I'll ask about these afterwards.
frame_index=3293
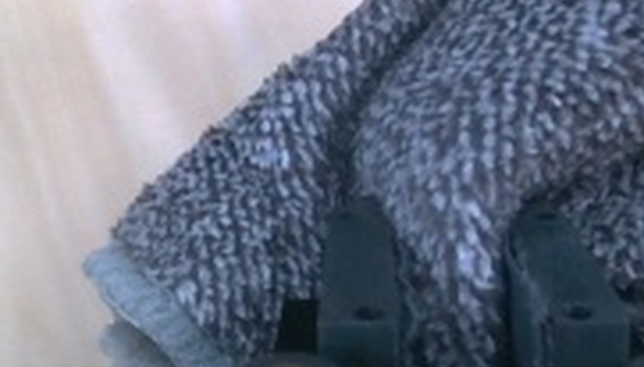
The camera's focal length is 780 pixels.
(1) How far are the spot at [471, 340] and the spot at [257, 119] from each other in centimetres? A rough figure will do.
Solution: roughly 5 cm
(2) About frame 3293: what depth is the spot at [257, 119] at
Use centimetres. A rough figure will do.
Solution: roughly 12 cm
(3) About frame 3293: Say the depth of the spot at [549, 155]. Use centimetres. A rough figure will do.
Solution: roughly 9 cm
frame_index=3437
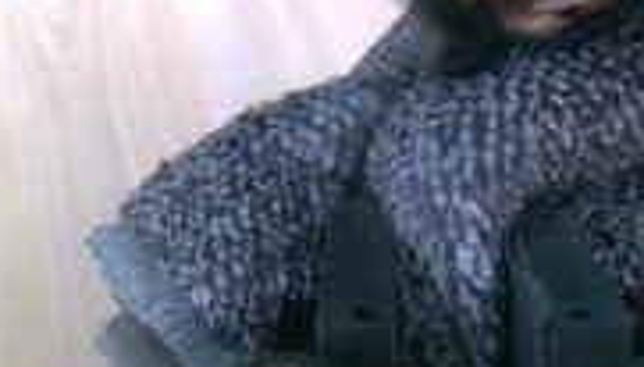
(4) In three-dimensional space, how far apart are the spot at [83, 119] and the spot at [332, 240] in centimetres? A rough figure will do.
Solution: roughly 17 cm
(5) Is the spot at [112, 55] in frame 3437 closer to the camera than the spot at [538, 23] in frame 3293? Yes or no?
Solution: no
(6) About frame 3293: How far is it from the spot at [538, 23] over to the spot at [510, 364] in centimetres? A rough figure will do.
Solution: roughly 4 cm
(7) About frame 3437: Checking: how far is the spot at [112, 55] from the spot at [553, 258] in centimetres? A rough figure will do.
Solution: roughly 20 cm
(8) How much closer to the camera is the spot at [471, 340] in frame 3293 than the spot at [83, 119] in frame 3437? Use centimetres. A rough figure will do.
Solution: 16 cm
